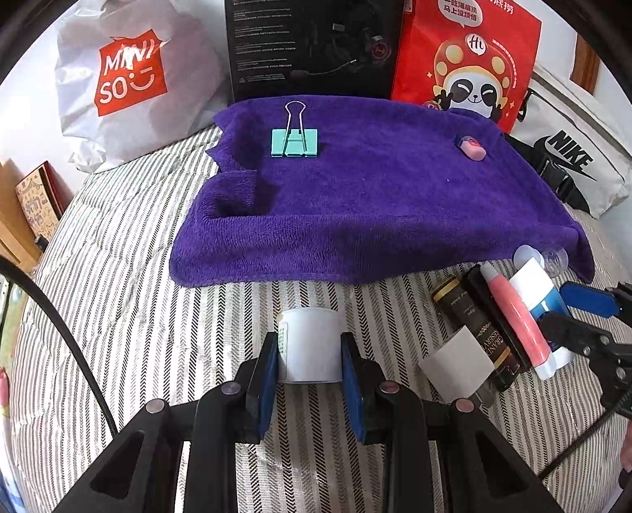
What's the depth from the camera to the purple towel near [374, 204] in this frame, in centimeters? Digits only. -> 18.2
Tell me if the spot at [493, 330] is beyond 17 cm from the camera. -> no
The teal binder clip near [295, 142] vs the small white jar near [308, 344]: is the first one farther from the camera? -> yes
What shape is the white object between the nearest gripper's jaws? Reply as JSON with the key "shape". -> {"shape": "cylinder"}
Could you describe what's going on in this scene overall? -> A black gripper reaches over a striped, quilted fabric surface, with a small white container between its jaws. A purple towel lies further back with a few small things on it, and a cluster of tubes and other small items sits to the right. Bags and a black box stand along the back, and part of a second gripper shows at the right edge.
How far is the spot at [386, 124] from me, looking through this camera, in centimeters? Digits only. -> 26.3
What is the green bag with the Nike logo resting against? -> The bag with the Nike logo is white, not green, and it sits beside the red bag with the cartoon panda.
